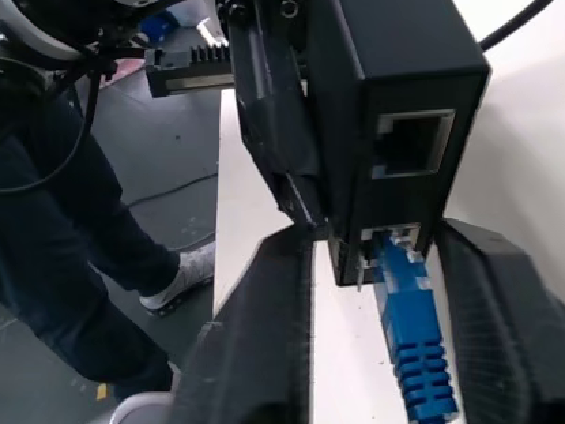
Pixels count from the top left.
estimated depth of point (x=210, y=349) (inches) ... 2.7
point (x=66, y=23) observed depth (inches) ... 9.7
camera-to-point (x=451, y=34) distance (inches) ... 3.0
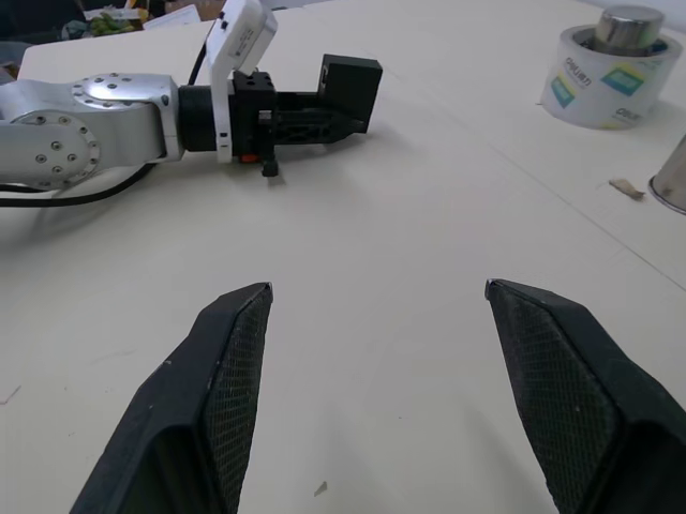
estimated depth of point (x=232, y=121) (inches) ... 11.6
the box at (x=351, y=90) observed depth (inches) ... 12.6
camera-to-point (x=26, y=85) distance (inches) ... 10.3
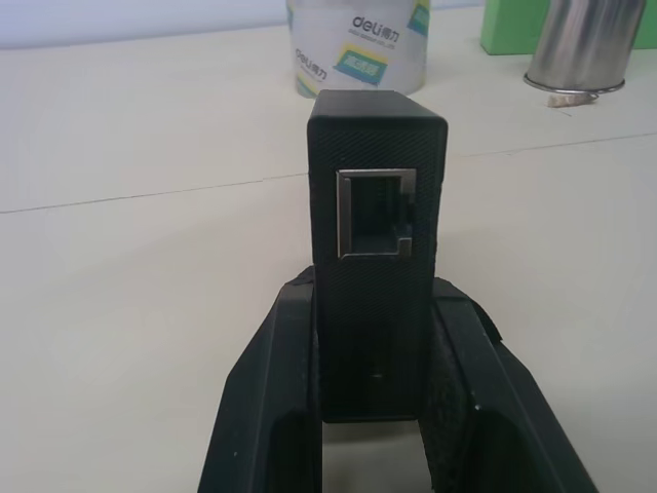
estimated depth of point (x=500, y=163) (inches) ... 8.1
the small black box at (x=377, y=204) observed depth (inches) ... 2.7
camera-to-point (x=412, y=206) distance (inches) ... 2.7
